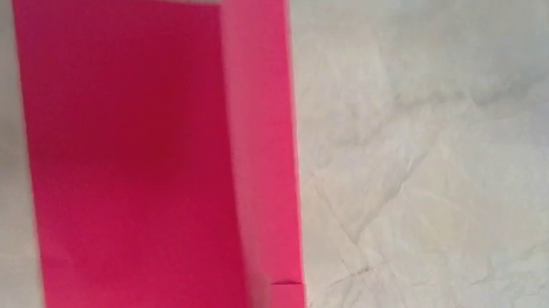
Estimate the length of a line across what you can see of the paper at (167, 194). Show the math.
Real size: about 9.9 cm
Endpoints: (35, 208), (294, 181)
Size in the image = sqrt((294 - 35)^2 + (208 - 181)^2) = 260 px
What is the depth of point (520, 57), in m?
0.28
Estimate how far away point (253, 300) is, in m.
0.19
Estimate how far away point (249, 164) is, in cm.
18.2
